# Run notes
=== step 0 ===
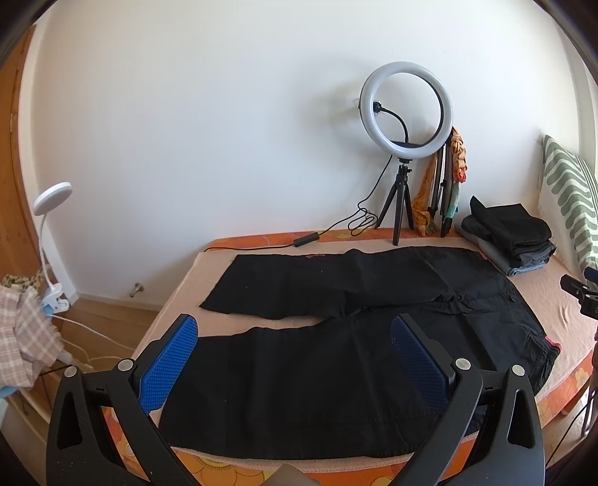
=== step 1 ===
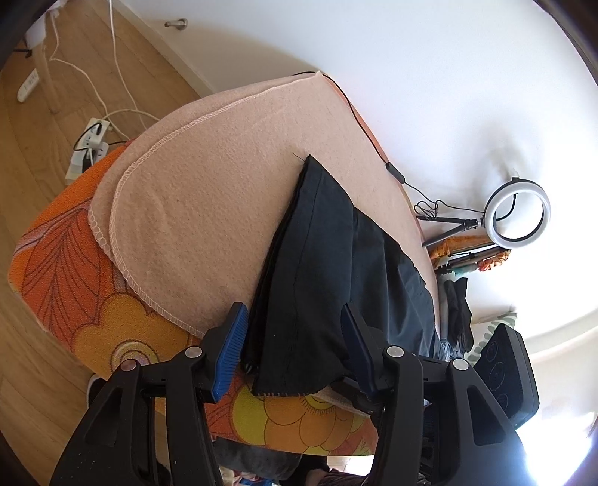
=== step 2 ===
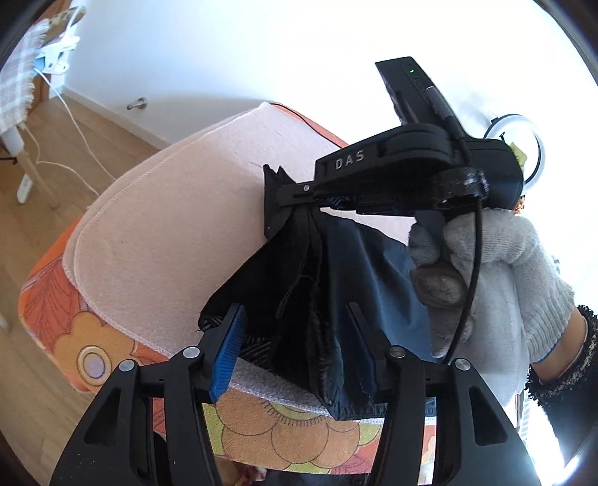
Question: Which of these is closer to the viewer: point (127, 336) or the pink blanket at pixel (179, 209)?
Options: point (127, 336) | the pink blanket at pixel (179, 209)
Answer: point (127, 336)

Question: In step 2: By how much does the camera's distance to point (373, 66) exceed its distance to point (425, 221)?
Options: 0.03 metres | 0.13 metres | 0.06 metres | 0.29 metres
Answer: 0.29 metres

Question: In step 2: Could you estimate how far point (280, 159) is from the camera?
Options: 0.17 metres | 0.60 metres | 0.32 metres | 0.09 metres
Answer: 0.32 metres

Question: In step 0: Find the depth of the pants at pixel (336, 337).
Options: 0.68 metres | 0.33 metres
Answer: 0.33 metres

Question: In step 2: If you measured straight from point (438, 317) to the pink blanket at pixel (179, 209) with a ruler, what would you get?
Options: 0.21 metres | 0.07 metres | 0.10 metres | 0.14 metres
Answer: 0.21 metres

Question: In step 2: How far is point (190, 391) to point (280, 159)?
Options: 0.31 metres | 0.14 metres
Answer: 0.31 metres

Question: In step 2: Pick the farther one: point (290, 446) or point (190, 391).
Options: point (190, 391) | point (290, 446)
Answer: point (290, 446)

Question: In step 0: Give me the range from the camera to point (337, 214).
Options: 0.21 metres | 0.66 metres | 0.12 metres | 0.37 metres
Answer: 0.66 metres

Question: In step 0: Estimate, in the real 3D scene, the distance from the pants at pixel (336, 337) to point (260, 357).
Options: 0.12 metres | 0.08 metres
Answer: 0.12 metres

